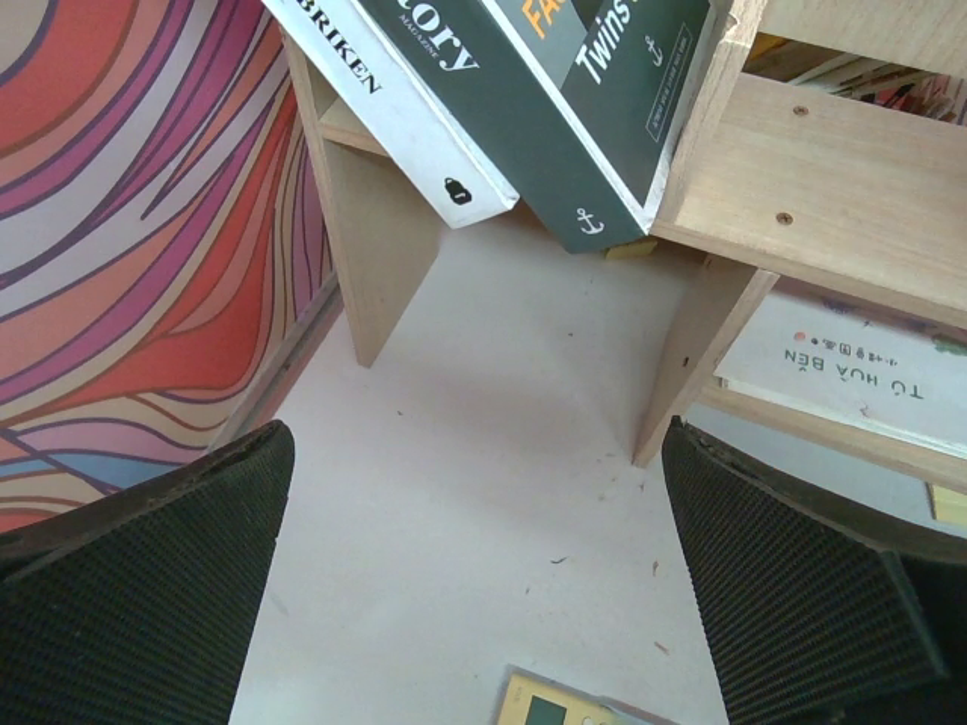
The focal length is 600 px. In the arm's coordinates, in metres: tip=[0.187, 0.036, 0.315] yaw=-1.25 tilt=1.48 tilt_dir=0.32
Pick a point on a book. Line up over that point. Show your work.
Book: pixel (337, 37)
Going straight down, the gripper lands at: (457, 643)
Offset right in the picture ≈ -0.050 m
Offset up in the picture ≈ 0.141 m
Picture right, in the arm's axes = (cos(yaw), sin(yaw)) = (cos(-1.25), sin(-1.25)) = (0.315, -0.949)
Picture up, in the arm's axes = (-sin(yaw), cos(yaw)) = (0.949, 0.315)
Move = offset right × picture right + offset up × picture up = -0.050 × (0.315, -0.949) + 0.141 × (0.949, 0.315) = (0.118, 0.092) m
Target = tip + move = (0.187, 0.036) + (0.118, 0.092) = (0.305, 0.128) m
Distance to move = √(0.118² + 0.092²) = 0.150 m
Lined up before moving (within 0.02 m)? 0.150 ≥ 0.02, so no
